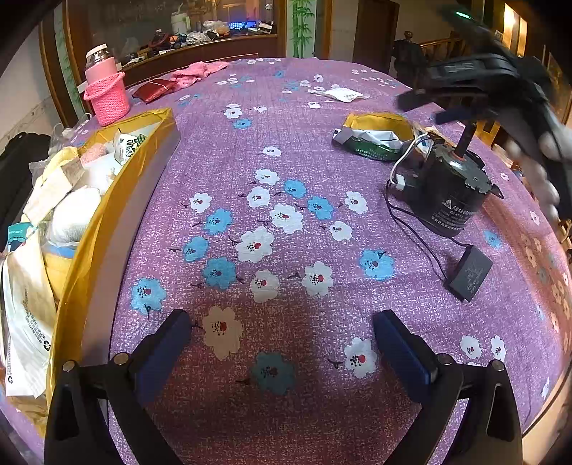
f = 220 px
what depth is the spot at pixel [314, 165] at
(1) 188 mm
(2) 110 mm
1

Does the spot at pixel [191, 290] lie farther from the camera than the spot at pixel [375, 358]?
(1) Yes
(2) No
1

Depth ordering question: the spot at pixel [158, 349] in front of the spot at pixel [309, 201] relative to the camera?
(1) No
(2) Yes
2

